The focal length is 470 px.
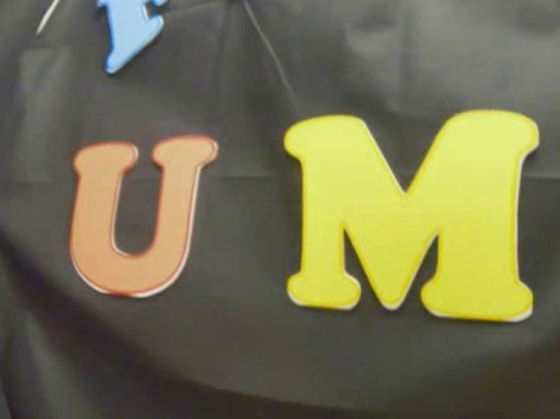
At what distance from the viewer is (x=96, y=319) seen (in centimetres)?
77.5

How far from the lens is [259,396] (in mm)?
654

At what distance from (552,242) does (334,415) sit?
41.8 centimetres

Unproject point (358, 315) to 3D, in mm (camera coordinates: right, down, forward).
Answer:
(106, 165, 612)

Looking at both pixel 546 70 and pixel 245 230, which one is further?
pixel 245 230

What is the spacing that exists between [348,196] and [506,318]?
284 mm

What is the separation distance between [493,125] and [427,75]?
0.414ft

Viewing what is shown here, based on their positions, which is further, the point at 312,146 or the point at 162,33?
the point at 162,33

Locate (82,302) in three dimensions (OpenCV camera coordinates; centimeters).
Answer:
(-38.0, 17.2, 78.7)

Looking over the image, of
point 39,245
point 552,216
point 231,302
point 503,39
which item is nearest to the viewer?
point 552,216

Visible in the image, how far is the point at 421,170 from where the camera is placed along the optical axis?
0.592 meters

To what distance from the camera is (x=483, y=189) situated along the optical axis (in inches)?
21.70

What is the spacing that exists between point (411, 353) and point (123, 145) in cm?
64.1

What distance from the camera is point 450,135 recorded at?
1.900 feet

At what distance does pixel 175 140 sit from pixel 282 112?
20.1 centimetres

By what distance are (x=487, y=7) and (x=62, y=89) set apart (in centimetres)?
84.8

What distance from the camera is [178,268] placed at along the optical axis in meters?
0.728

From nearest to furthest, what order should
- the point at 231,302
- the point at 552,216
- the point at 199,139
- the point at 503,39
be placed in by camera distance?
the point at 552,216, the point at 503,39, the point at 231,302, the point at 199,139

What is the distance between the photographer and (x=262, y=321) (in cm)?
66.6

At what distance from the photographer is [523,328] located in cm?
50.9

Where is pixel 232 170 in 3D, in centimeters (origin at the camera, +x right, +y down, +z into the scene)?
(-7.7, -7.0, 72.8)

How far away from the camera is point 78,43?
36.68 inches
